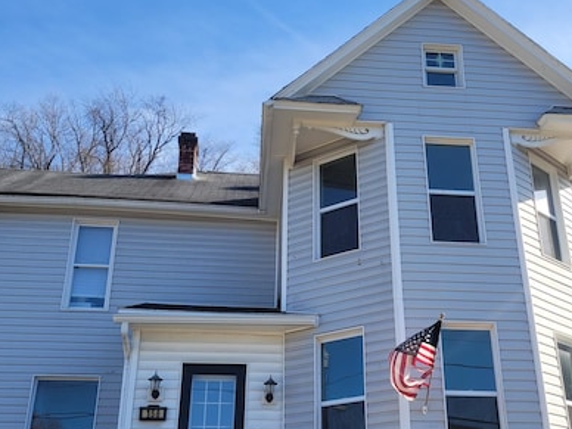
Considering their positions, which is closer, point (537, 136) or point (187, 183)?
point (537, 136)

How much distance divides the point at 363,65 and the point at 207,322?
4589 mm

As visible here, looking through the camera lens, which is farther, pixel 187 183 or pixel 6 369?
pixel 187 183

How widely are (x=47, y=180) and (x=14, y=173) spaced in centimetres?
112

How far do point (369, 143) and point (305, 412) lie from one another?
3.97 m

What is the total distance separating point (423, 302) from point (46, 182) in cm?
829

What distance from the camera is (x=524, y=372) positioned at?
25.8ft

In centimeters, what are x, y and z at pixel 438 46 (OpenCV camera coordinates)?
(243, -266, 1060)

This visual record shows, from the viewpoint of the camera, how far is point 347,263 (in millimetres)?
8943

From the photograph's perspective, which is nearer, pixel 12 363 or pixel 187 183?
pixel 12 363

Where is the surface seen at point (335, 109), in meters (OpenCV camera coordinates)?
(0.71, -1.48, 9.51)

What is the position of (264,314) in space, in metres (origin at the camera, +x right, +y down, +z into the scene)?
(-0.28, 1.32, 8.64)

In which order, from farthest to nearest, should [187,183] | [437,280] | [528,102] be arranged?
1. [187,183]
2. [528,102]
3. [437,280]

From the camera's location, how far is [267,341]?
8876 millimetres

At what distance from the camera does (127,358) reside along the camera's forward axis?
28.4 ft

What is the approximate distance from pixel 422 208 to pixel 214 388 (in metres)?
3.71

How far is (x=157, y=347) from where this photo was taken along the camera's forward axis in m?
8.73

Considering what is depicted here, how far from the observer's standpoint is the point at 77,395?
10.6 metres

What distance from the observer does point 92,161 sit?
29822 mm

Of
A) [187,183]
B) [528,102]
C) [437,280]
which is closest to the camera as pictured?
[437,280]

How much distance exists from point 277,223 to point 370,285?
4.00 meters

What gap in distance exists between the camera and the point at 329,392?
8.31 metres

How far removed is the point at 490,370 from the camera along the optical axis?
7968mm
